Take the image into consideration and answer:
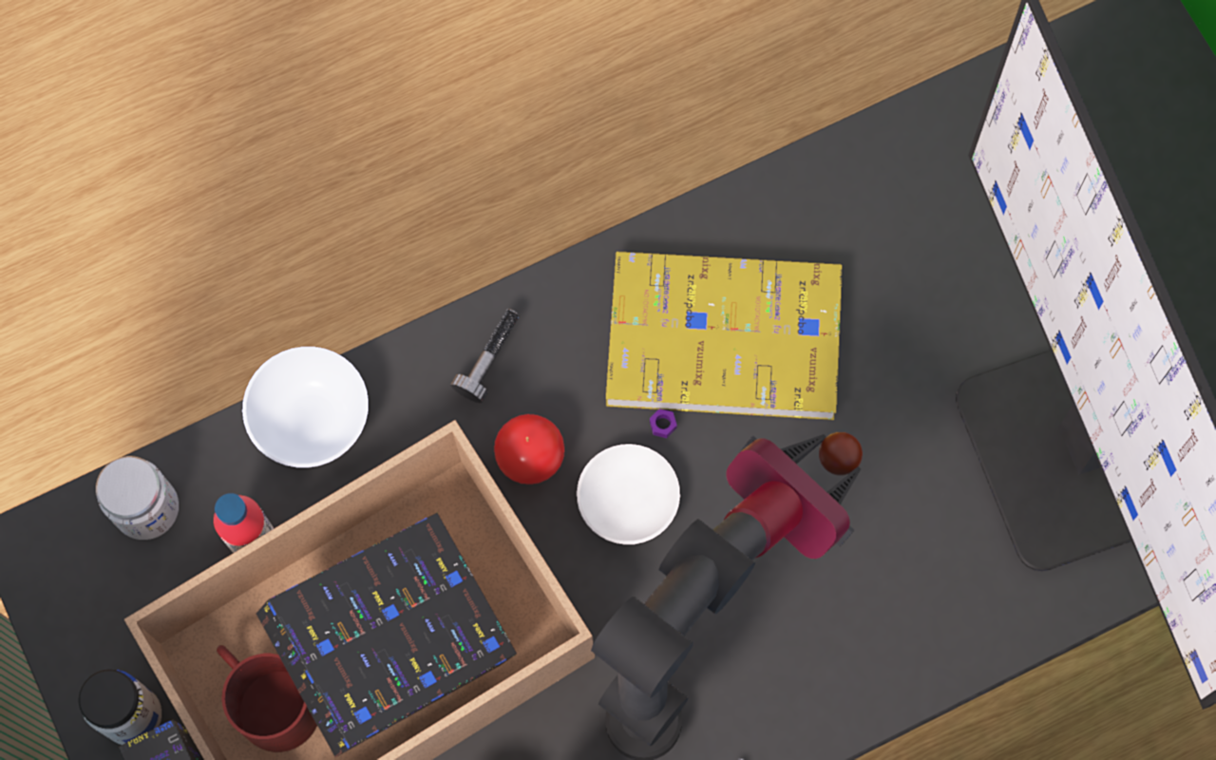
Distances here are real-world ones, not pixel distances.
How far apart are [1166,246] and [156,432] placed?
152.8cm

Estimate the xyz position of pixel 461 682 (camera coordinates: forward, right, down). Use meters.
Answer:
(2.245, -0.144, 0.296)

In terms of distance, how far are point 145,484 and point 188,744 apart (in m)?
0.28

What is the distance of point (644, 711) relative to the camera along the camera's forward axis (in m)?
2.11

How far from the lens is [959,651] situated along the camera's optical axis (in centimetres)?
235.2

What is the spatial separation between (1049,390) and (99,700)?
40.34 inches

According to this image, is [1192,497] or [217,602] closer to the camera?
[1192,497]

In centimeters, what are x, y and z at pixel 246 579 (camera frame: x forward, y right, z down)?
(234.1, -36.9, 20.3)

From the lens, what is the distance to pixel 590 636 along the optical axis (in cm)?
224.2

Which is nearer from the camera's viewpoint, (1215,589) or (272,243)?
(1215,589)

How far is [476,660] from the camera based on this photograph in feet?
7.41

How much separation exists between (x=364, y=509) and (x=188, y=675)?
0.25m

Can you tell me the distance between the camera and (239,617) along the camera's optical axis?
2372 mm

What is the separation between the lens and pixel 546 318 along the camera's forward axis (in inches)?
97.04

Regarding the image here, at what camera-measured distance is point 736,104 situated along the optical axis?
11.328 feet

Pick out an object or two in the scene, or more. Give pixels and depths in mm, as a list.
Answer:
- bolt (484,361): 2424 mm
- bottle (239,521): 2260 mm

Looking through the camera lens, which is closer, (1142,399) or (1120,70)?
(1142,399)

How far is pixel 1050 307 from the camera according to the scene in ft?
7.40
